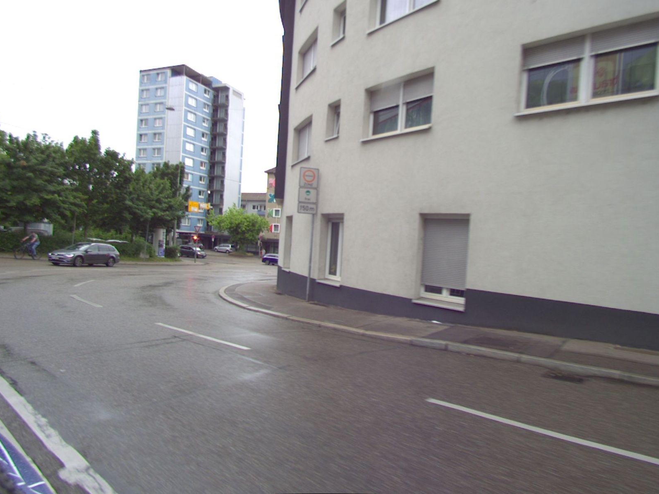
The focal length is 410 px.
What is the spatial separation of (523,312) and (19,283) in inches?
621

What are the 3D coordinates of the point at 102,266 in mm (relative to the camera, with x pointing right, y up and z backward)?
(-14192, -1196, -25674)

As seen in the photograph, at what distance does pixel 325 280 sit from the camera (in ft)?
41.4

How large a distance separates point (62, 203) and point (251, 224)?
39.5 meters

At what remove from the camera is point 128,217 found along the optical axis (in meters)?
37.2

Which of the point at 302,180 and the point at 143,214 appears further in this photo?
the point at 143,214

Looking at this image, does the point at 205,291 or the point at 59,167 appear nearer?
the point at 205,291

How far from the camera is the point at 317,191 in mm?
12605

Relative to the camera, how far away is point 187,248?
58466 mm

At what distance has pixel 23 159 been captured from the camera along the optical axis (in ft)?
98.5

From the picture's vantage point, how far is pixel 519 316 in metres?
7.91

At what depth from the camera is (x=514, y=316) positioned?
315 inches

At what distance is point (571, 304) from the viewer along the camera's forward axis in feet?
24.1

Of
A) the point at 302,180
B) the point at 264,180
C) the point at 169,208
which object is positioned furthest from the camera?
the point at 264,180

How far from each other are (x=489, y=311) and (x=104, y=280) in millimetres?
15209

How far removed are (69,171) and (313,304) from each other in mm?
30426

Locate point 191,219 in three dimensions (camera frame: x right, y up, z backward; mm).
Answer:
(-26511, 5075, -78771)

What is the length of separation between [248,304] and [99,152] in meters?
31.5

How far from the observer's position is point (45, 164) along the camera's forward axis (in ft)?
105

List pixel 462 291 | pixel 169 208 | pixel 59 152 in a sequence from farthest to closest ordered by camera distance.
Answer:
1. pixel 169 208
2. pixel 59 152
3. pixel 462 291

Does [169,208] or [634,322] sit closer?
[634,322]

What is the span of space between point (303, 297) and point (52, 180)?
2836 centimetres

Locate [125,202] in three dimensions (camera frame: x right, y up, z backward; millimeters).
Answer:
(-18240, 3824, -36628)
